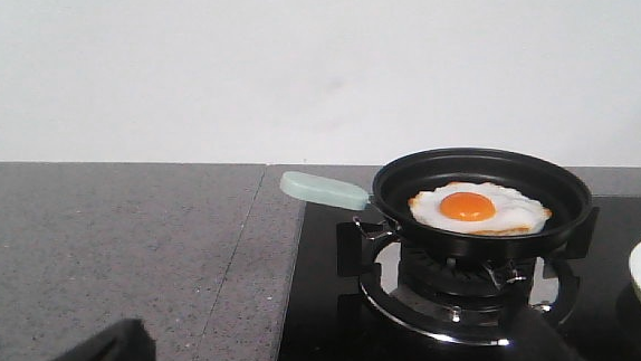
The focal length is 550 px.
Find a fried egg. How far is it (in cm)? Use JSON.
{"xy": [486, 209], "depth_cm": 42.2}
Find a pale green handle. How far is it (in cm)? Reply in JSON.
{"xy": [313, 188], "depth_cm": 36.5}
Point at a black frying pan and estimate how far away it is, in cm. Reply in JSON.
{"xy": [538, 179], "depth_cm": 47.2}
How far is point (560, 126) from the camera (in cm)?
68.4
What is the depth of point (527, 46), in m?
0.63
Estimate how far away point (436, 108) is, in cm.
67.3
